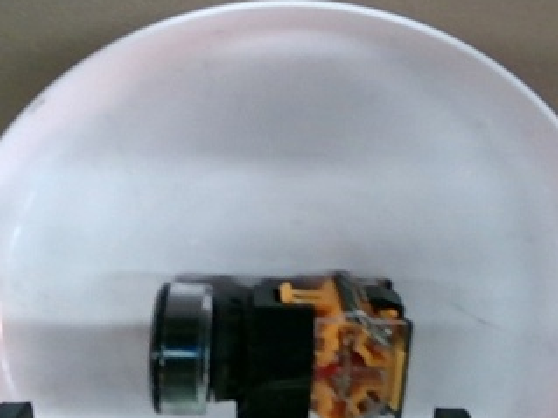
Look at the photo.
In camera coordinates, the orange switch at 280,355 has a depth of 175 millimeters.
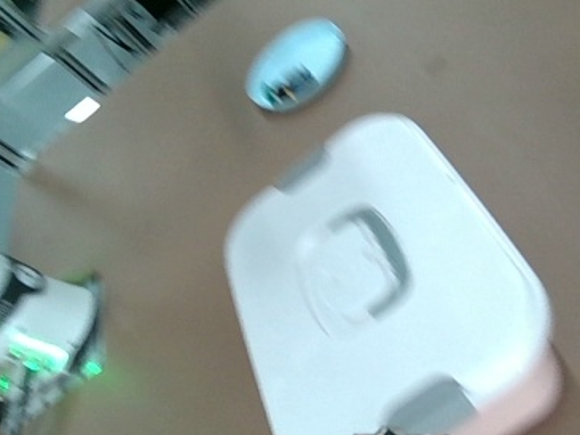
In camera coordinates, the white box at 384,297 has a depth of 510 millimeters.
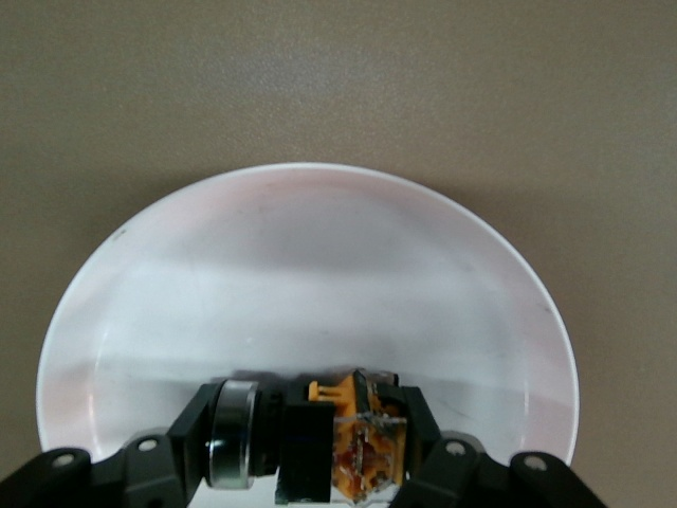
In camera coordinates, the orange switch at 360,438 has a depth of 132 millimeters.
